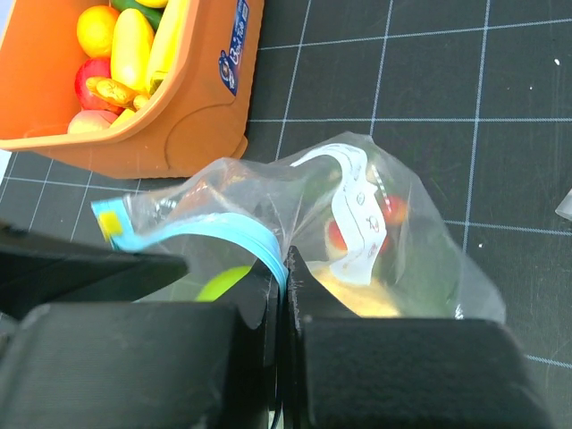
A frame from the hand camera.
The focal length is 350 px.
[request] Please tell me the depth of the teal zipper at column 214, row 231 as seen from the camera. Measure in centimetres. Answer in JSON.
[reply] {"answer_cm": 11.8}
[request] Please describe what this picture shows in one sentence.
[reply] A dark gripper is positioned at a clear plastic bag with a light-blue strip along its opening, on a dark surface marked with a grid of light lines, beside an orange container of toy-like fruits and vegetables.
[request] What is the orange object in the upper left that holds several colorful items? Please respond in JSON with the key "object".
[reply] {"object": "bin"}
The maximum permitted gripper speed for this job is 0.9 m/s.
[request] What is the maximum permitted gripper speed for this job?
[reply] 0.9 m/s
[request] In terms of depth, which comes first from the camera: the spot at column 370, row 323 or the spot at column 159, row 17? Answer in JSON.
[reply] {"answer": "spot at column 370, row 323"}
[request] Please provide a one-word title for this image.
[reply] Gripper
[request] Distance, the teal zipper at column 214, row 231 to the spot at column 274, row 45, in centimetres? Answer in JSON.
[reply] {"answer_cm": 42.1}
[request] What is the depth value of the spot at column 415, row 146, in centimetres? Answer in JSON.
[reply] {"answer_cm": 36.6}
